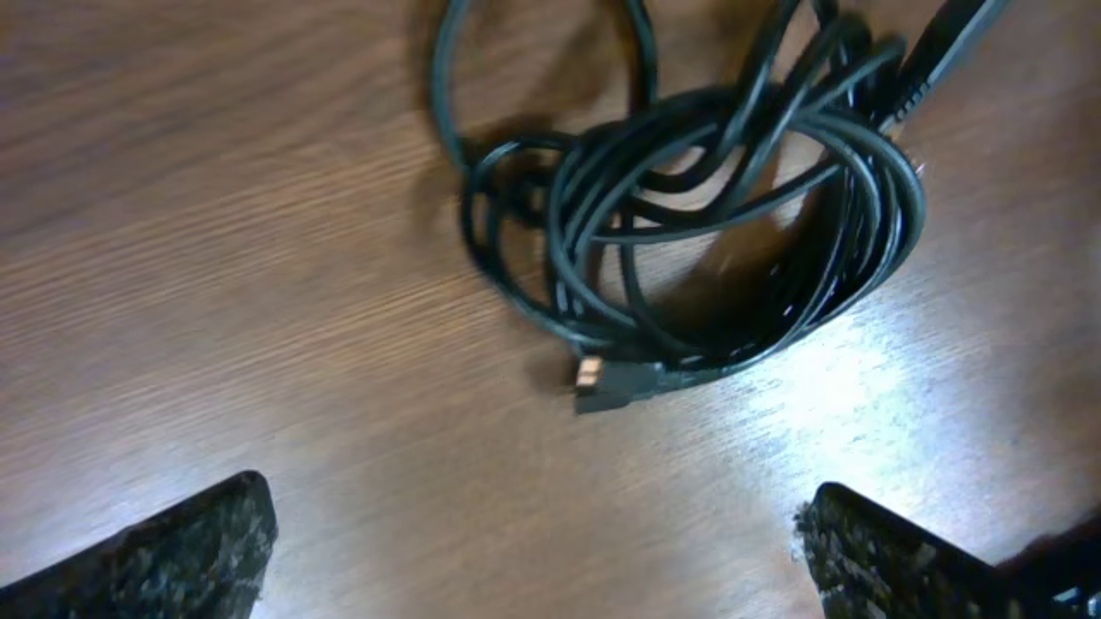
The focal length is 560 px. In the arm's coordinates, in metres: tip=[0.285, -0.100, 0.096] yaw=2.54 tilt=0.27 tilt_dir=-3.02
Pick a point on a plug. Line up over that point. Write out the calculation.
Plug: at (602, 382)
Spot straight below the gripper: (487, 322)
Offset right in the picture ≈ 0.035 m
Offset up in the picture ≈ -0.016 m
Picture right, in the arm's axes = (cos(yaw), sin(yaw)) = (cos(2.54), sin(2.54)) = (-0.824, 0.566)
Picture up, in the arm's axes = (-sin(yaw), cos(yaw)) = (-0.566, -0.824)
Move = offset right * picture right + offset up * picture up = 0.035 * (-0.824, 0.566) + (-0.016) * (-0.566, -0.824) = (-0.020, 0.033) m
Target = tip + move = (0.285, -0.100) + (-0.020, 0.033) = (0.265, -0.067) m
Length of the move = sqrt((-0.020)^2 + 0.033^2) = 0.039 m
Lined up before moving (within 0.02 m)? 0.039 >= 0.02, so no
